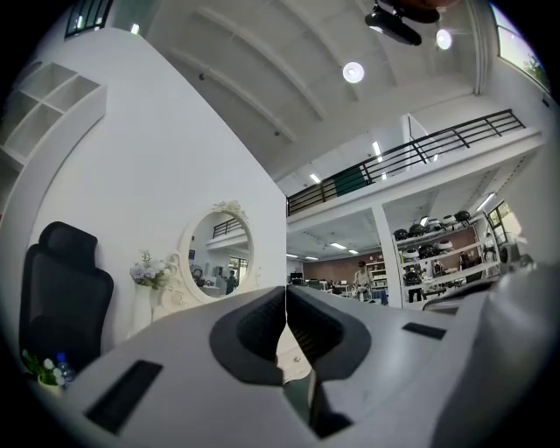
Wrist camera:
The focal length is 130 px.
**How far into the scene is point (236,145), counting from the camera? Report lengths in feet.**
Approximately 3.9 ft

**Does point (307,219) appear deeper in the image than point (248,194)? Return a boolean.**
True

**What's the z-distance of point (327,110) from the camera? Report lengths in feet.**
Approximately 10.6 ft

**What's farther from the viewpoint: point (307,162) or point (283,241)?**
Point (307,162)

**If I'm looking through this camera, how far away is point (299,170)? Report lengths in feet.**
Approximately 17.2 ft

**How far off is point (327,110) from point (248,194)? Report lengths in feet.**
Approximately 13.8 ft

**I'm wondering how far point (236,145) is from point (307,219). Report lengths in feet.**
Approximately 8.6 ft

